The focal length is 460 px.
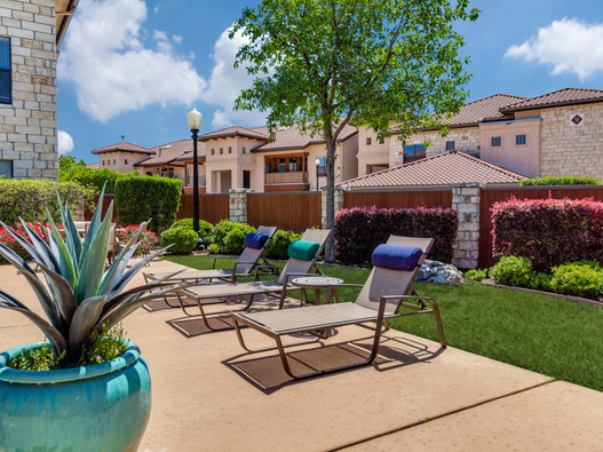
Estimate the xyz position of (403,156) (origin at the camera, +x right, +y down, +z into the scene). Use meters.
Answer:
(6.79, -4.66, 30.65)

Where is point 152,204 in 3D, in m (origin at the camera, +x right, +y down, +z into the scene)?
(-5.55, -0.81, 17.31)

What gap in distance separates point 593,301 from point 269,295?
5161 millimetres

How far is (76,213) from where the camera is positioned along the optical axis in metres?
14.3

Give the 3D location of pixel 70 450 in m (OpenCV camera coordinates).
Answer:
(-1.02, 0.99, 2.06)

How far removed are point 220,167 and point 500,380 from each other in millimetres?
38290

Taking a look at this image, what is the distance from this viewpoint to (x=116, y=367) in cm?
224

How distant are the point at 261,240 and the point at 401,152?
2427cm

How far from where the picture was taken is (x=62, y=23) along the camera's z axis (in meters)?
16.1

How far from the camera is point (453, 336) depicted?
209 inches

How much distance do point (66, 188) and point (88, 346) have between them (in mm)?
12357

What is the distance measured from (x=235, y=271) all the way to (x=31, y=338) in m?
3.09

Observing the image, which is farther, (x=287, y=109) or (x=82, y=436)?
(x=287, y=109)

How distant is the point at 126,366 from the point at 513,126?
27319 mm

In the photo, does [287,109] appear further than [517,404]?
Yes

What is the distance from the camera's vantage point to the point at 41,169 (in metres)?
14.0

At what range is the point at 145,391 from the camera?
236 cm

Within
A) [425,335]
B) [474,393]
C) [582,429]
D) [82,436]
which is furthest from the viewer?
[425,335]

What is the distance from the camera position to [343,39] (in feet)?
39.3

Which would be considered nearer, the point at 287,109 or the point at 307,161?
the point at 287,109

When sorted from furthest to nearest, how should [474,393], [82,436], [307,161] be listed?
1. [307,161]
2. [474,393]
3. [82,436]

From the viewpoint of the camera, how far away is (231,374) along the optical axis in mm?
4163

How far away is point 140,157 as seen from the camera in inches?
2141
